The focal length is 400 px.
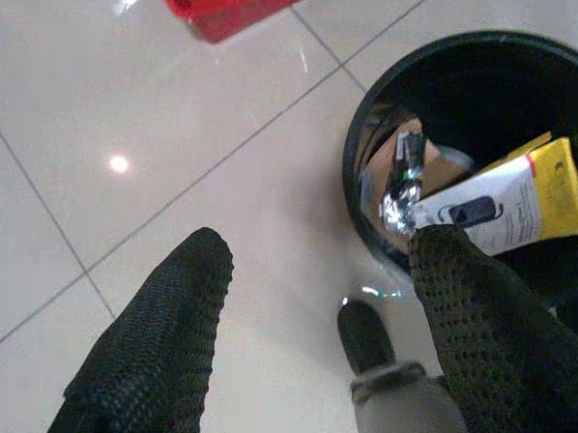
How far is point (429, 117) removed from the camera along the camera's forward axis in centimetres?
48.5

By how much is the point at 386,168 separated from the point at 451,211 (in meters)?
0.10

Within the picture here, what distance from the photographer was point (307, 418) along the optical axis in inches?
22.88

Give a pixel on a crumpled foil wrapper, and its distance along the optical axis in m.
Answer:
(399, 195), 0.501 m

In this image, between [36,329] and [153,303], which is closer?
[153,303]

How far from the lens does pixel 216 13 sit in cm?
61.1

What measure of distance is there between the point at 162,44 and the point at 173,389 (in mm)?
716

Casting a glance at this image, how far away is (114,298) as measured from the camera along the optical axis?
642 millimetres

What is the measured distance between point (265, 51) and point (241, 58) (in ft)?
0.14

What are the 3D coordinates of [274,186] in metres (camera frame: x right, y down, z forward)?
(-0.025, -0.048, 0.625)

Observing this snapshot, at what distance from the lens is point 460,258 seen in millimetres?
81

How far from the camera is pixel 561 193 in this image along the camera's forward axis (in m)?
0.39

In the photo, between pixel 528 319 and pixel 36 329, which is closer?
pixel 528 319

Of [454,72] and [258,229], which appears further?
[258,229]

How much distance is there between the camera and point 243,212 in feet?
2.06

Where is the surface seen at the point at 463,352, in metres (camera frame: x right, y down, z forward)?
(0.033, 0.026, 0.074)

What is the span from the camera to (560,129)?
1.295ft

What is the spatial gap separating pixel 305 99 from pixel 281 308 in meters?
0.33
